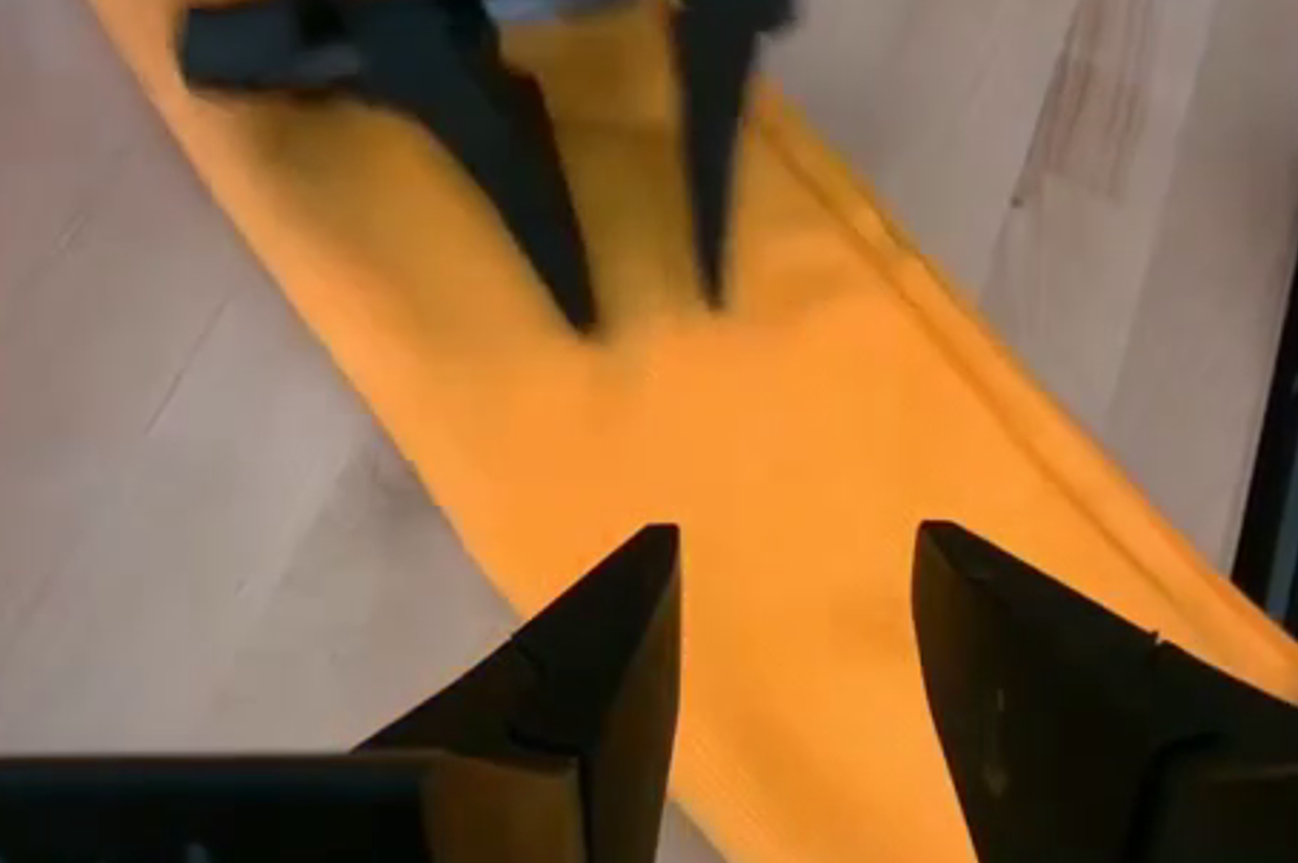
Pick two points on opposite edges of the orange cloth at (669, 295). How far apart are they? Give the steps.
Real size ≈ 14.8 cm
Edges: (445, 510), (823, 149)
Apparent size = √((823 − 445)² + (510 − 149)²) = 523 px
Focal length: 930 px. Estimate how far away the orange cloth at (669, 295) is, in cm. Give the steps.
Distance = focal length × real size / apparent size = 930 × 14.8 / 523 = 26.3 cm
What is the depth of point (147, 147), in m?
0.247
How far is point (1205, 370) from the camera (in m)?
0.277
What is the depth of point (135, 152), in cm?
24.6
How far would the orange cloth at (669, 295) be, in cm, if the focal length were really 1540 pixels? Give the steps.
Distance = focal length × real size / apparent size = 1540 × 14.8 / 523 = 43.6 cm
